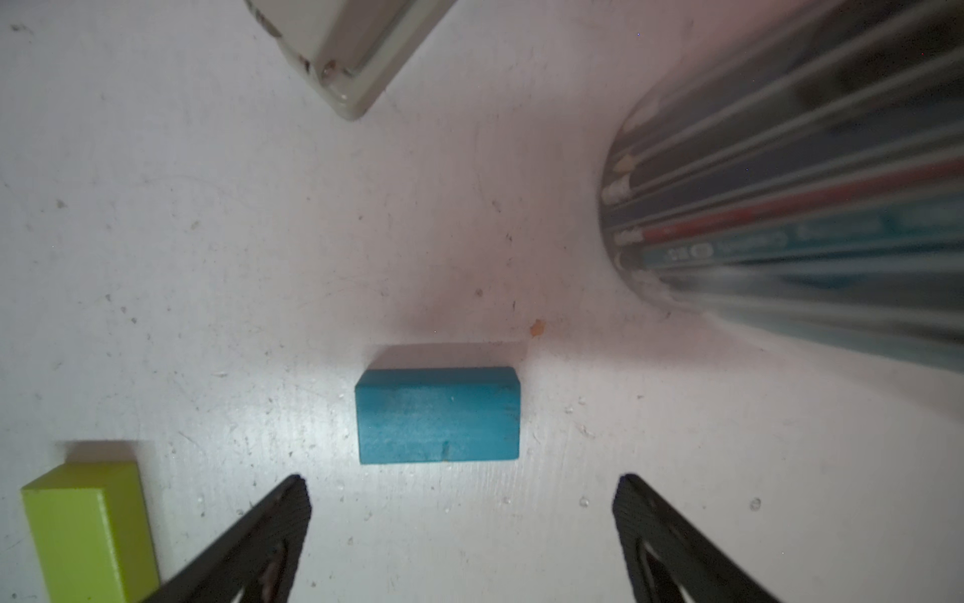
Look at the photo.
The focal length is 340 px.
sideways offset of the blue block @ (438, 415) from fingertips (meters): 0.012 left
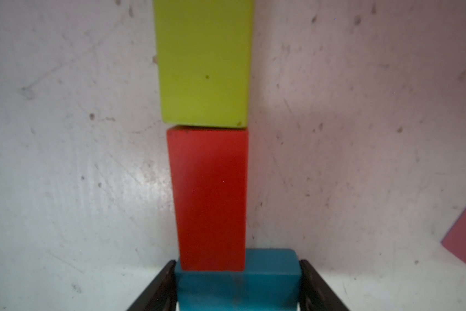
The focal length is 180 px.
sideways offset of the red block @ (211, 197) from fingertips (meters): 0.013 left
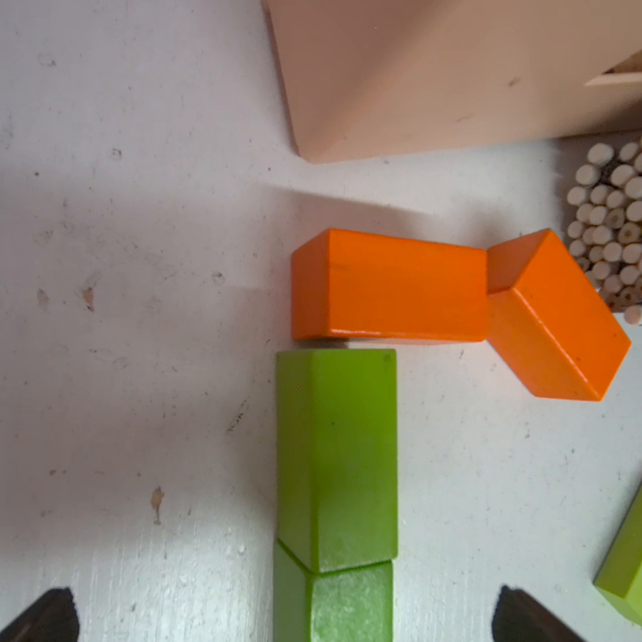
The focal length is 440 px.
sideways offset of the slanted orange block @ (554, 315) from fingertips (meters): 0.099 right
